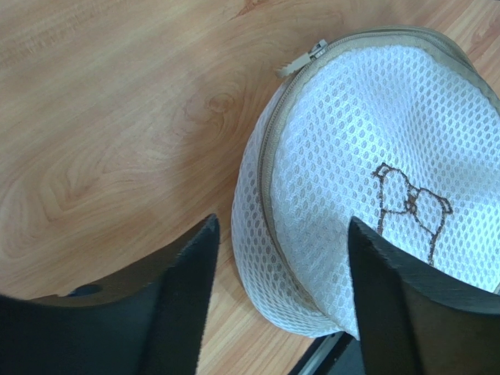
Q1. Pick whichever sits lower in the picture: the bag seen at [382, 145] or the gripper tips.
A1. The gripper tips

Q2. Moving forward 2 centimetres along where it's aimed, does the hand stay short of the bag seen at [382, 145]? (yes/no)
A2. Yes

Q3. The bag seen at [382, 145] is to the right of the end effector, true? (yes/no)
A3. Yes

